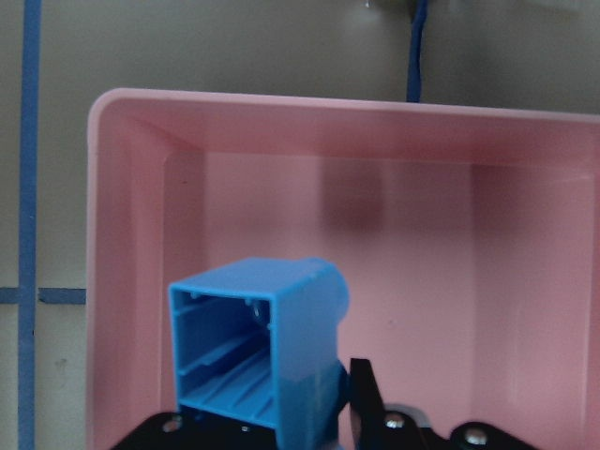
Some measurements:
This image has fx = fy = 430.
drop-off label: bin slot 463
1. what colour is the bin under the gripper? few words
Light pink.
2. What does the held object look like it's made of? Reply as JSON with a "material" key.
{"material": "plastic"}
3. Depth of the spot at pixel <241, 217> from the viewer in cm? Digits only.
28.4
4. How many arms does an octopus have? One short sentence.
An octopus has eight arms.
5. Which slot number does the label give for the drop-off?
The label gives slot 463.
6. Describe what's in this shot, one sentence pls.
A black gripper holds a hollow, boxy blue part over an empty pink bin, with blue tape lines on the surface beside it.
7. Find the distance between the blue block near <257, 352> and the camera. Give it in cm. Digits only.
17.7
